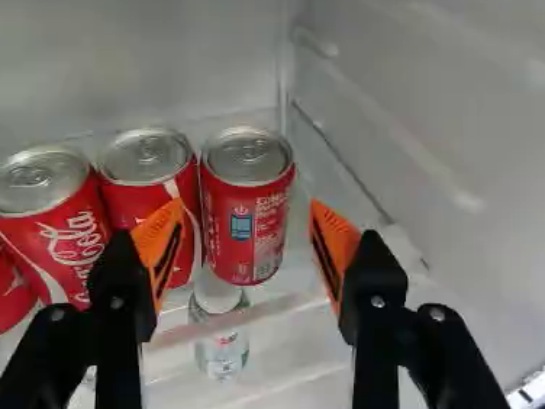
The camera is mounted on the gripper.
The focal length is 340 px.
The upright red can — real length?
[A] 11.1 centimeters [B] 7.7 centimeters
[A]
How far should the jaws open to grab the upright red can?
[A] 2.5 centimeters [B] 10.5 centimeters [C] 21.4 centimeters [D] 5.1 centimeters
[D]
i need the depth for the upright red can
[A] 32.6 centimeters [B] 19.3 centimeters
[B]
